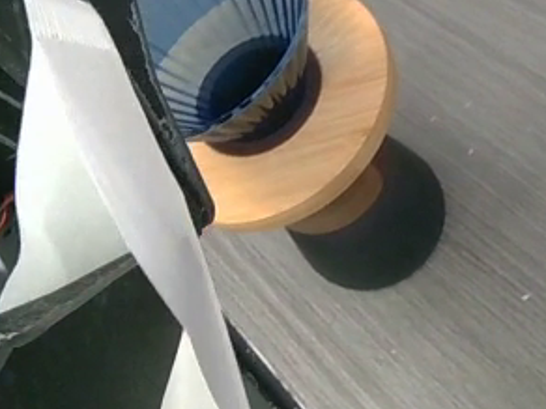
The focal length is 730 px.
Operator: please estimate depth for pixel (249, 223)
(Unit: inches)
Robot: approx. 11.8 inches
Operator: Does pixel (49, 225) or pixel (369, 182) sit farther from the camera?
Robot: pixel (369, 182)
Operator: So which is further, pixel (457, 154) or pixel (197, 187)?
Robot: pixel (457, 154)
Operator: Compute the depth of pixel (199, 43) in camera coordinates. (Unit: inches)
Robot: approx. 13.0 inches
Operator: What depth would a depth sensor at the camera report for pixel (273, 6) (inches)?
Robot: approx. 11.9 inches
